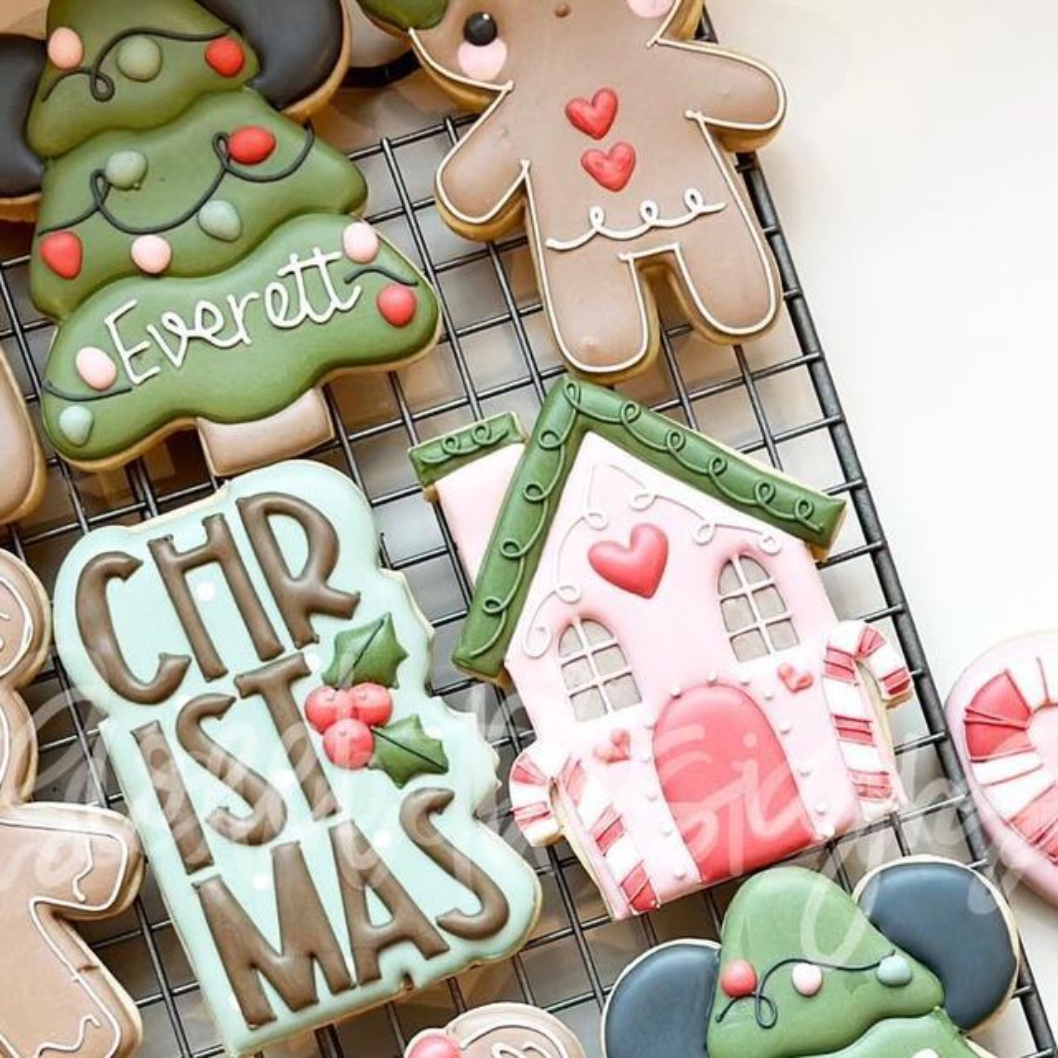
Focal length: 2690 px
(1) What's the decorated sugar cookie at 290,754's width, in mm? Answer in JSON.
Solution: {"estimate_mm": 58}
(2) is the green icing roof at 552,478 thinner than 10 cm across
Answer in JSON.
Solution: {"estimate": true}
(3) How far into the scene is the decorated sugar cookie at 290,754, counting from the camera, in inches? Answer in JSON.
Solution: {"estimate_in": 18.9}
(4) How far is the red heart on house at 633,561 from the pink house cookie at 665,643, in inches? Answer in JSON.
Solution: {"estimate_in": 0.6}
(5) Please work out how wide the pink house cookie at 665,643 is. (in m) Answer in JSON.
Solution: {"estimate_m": 0.076}
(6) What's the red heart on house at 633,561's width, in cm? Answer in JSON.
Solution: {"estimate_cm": 1.4}
